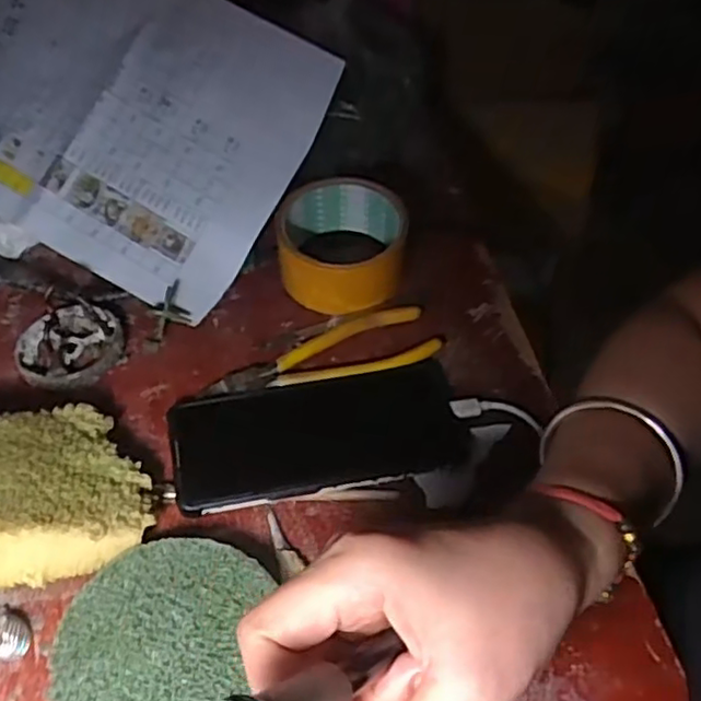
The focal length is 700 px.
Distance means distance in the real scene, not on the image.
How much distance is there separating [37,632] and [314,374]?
21.4 cm

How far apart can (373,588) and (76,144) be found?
0.43m

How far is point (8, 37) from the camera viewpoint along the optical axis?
0.56 metres

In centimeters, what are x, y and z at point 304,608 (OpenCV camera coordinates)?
(-1.4, 8.1, 21.1)

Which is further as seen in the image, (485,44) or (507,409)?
(485,44)

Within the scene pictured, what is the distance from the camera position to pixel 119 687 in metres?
0.29

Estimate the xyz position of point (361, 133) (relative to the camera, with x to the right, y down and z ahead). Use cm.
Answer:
(0.7, -16.5, 56.3)

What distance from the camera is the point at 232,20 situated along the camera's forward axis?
0.52 metres

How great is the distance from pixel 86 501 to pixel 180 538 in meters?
0.05

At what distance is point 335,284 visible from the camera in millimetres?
464

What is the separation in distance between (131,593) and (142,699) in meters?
0.05

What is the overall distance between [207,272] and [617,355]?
278 millimetres

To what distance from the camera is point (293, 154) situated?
51.4 centimetres

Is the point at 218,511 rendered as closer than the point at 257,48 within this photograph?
Yes

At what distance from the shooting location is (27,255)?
0.53 m

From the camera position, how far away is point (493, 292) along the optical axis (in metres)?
0.50

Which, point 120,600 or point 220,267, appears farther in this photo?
point 220,267

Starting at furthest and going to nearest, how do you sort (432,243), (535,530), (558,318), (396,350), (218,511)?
(558,318)
(432,243)
(396,350)
(218,511)
(535,530)

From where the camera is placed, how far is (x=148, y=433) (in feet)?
1.37

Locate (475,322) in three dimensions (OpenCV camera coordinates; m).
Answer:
(0.083, -0.018, 0.481)

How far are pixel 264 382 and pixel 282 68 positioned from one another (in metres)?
0.23

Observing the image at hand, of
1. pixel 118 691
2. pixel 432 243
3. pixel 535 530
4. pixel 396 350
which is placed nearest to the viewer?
pixel 535 530

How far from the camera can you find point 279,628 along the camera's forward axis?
210 mm
